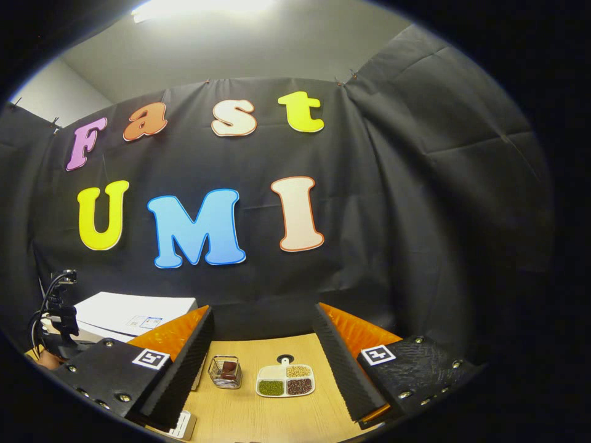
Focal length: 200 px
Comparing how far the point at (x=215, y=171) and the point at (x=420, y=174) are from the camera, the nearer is the point at (x=420, y=174).
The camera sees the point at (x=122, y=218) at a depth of 21.2 in.
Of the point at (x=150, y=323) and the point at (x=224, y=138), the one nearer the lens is the point at (x=150, y=323).
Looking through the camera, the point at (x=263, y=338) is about 25.7 in away.
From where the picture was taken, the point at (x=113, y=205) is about 20.5 in away.
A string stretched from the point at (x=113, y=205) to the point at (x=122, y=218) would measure 3.1 in.
